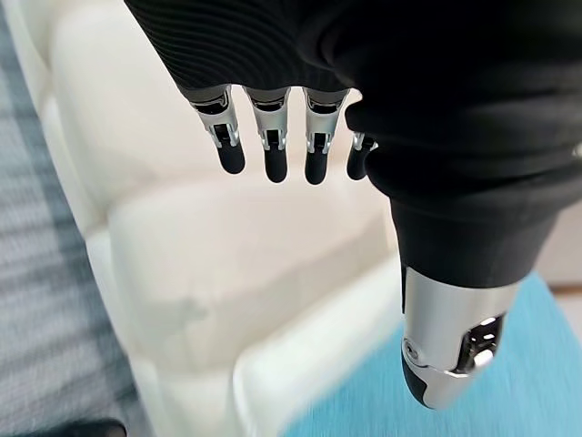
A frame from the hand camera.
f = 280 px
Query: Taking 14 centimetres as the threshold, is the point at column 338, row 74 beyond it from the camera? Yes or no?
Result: No
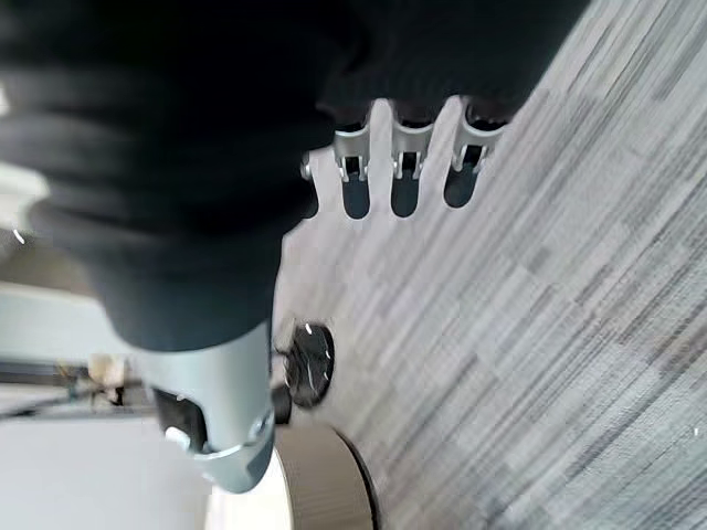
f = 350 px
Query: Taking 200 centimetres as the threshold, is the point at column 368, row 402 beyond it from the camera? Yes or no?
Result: No
